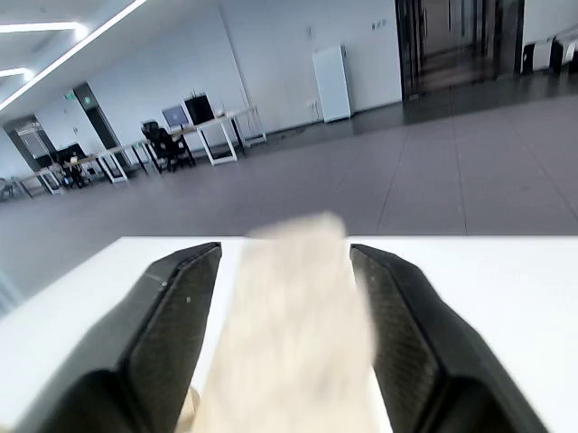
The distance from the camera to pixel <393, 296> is 7 centimeters.
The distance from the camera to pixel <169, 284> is 7 centimeters.
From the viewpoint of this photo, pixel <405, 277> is 7 centimeters away.
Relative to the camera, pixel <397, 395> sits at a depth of 6 centimeters.
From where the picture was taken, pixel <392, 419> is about 7 centimeters away.
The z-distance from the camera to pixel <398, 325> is 6 centimeters.
